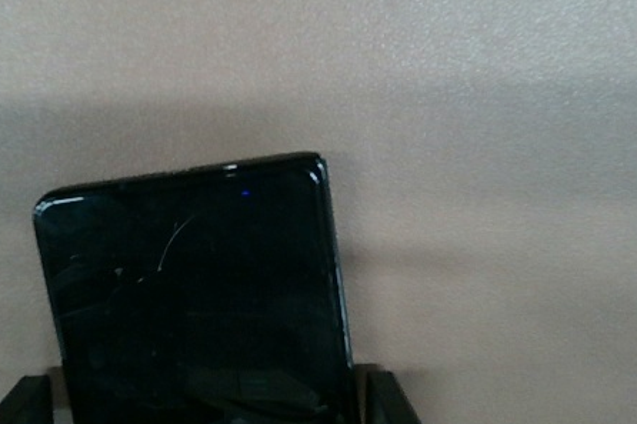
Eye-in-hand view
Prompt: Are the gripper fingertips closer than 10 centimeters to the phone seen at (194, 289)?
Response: Yes.

